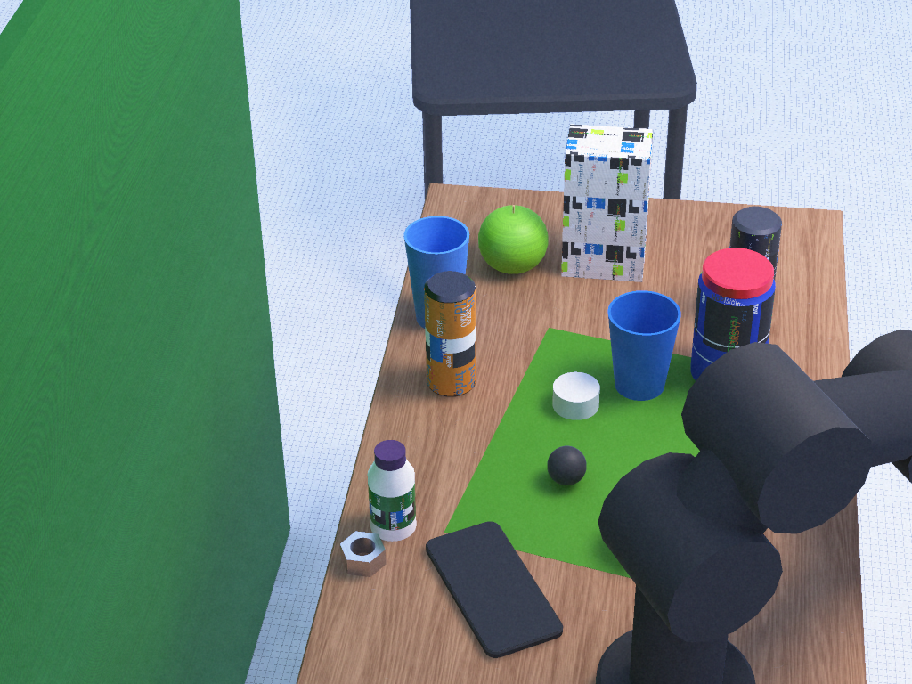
Q1. Need depth of the jar at column 731, row 305 from the camera. I need it in m. Format: JSON
A1. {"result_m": 1.84}

Q2. what depth is pixel column 335, row 508 at
I need it in m. Format: JSON
A2. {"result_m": 2.72}

Q3. Pixel column 544, row 288 or the nut at column 362, row 546, which one's closer? Format: JSON
A3. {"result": "nut at column 362, row 546"}

Q4. How much distance separates the camera from pixel column 511, row 230 (m)? Format: JSON
A4. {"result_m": 2.05}

Q5. Report the depth value at the cup at column 642, row 342. I need it in m. Format: JSON
A5. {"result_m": 1.86}

